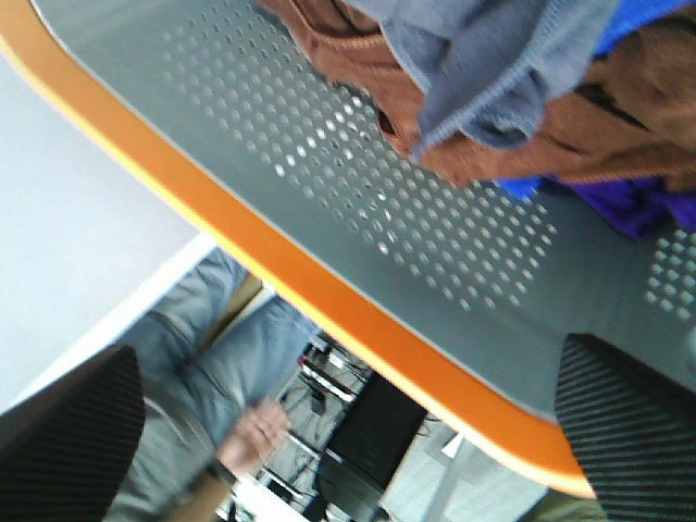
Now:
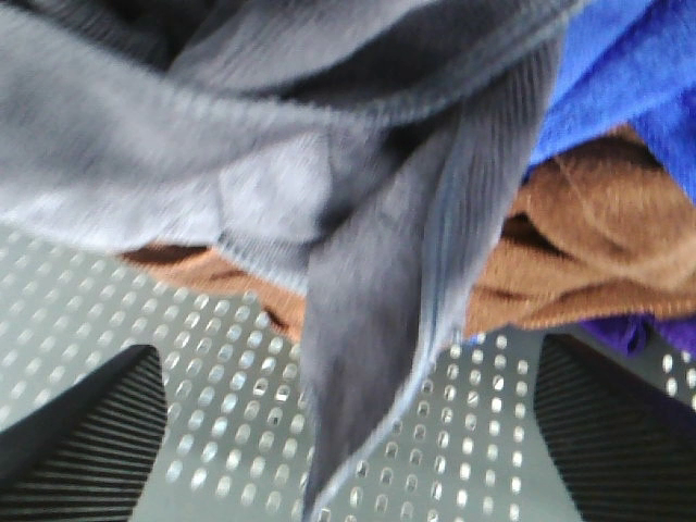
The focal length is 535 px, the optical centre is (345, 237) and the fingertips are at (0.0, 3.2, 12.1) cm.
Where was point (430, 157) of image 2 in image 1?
out of view
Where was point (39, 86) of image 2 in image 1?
out of view
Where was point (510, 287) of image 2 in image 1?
[570, 141]
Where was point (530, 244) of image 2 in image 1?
[598, 104]
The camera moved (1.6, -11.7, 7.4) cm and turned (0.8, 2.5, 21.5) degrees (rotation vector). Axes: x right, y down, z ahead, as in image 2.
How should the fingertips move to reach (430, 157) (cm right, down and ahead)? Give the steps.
Same point in image 1: out of view, so can't triangulate
Depth by eye ≈ 14.5 cm
Right of the camera = (x - centre x) × depth / focal length = (430 - 345) × 14.5 / 535 = 2.3 cm
Down from the camera = (y - centre y) × depth / focal length = (157 - 237) × 14.5 / 535 = -2.2 cm
From the fingertips = (right, down, depth) - fingertips = (2.3, -2.2, 14.5) - (0.0, 3.2, 12.1) = (2.3, -5.4, 2.4) cm
Between the fingers? no
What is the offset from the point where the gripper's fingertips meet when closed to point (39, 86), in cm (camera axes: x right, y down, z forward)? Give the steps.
Same point in image 1: out of view, so can't triangulate
Depth by eye ≈ 14.2 cm
Right of the camera = (x - centre x) × depth / focal length = (39 - 345) × 14.2 / 535 = -8.1 cm
Down from the camera = (y - centre y) × depth / focal length = (86 - 237) × 14.2 / 535 = -4.0 cm
From the fingertips = (right, down, depth) - fingertips = (-8.1, -4.0, 14.2) - (0.0, 3.2, 12.1) = (-8.1, -7.2, 2.1) cm
Between the fingers? no
